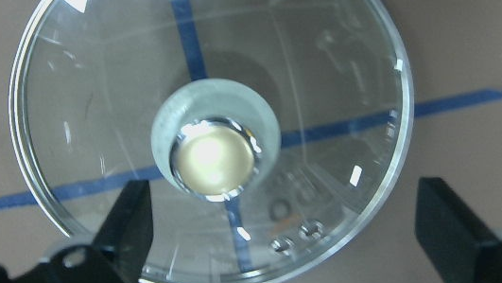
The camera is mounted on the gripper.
up-down alignment to the lid, tool frame (centimeters)	up: 6.0
L/R of the lid w.r.t. gripper	left
forward TCP travel left to the lid (centimeters)	11.2
